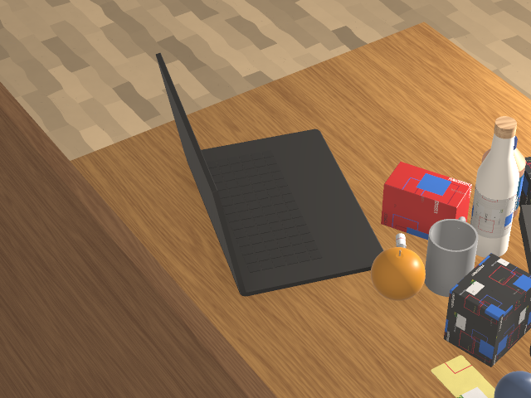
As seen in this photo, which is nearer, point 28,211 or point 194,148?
point 28,211

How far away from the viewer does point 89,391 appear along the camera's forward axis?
153.1 centimetres

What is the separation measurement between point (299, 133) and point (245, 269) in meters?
0.333

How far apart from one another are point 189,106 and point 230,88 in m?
0.133

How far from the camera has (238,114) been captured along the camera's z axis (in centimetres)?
223.8

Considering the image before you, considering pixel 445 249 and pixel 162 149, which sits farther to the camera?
pixel 162 149

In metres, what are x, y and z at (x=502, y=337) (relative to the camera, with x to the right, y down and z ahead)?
(0.319, 0.187, 1.789)

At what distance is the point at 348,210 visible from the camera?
80.18 inches

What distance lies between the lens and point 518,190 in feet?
6.579

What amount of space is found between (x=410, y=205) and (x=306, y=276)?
0.194 meters

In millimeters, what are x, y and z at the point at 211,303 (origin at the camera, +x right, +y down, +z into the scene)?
(-77, 150, 1901)

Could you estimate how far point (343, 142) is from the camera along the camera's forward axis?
85.92 inches

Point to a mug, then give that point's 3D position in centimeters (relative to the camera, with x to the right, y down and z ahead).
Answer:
(450, 254), at (25.8, 7.7, 185.8)

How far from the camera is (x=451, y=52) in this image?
237.7 centimetres

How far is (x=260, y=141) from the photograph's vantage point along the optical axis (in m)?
2.164

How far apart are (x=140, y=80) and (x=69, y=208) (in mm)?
2263

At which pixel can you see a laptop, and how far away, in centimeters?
[278,206], 204.1 centimeters

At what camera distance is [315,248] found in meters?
1.970

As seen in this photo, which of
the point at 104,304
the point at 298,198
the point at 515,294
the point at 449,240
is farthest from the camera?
the point at 298,198
